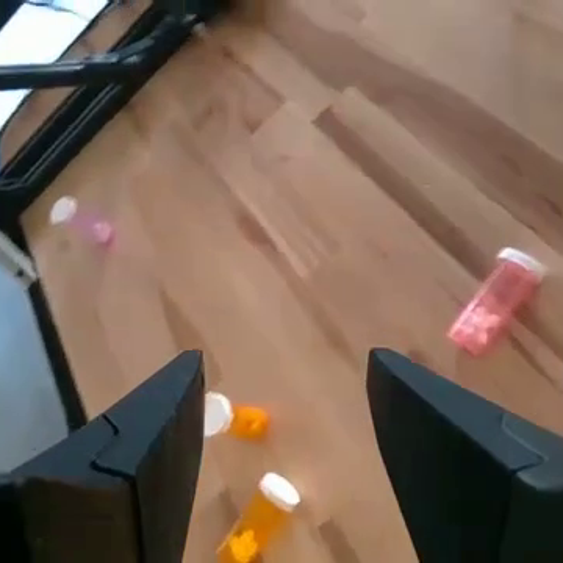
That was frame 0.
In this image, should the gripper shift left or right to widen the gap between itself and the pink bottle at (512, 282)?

Left

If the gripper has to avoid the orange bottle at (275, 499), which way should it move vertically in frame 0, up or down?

Up

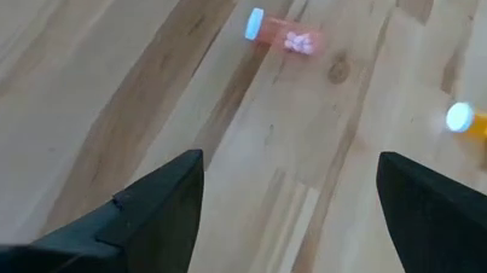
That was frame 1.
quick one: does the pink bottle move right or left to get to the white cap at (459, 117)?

Right

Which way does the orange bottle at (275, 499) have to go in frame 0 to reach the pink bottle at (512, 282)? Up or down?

Up

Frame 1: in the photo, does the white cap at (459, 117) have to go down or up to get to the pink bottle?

Up

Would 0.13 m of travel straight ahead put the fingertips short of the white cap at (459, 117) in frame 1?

Yes

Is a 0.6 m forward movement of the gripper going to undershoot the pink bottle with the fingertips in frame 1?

No

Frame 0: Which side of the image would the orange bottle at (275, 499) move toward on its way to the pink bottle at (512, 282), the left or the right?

Right

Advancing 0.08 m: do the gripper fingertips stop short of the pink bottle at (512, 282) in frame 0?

Yes

